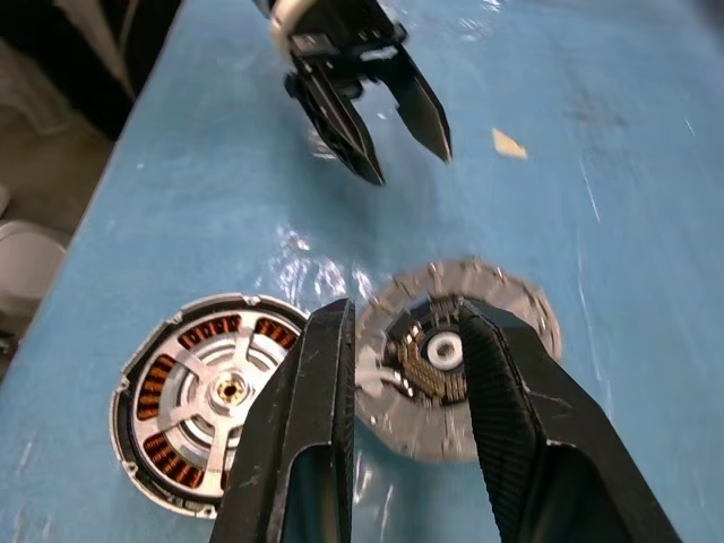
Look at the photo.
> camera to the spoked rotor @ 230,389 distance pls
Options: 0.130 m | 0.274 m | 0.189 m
0.189 m
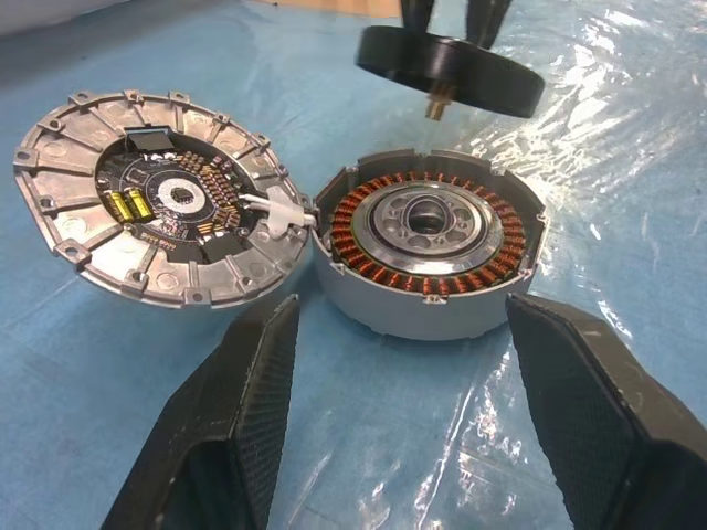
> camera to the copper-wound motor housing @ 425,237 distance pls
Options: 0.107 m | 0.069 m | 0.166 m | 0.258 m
0.166 m
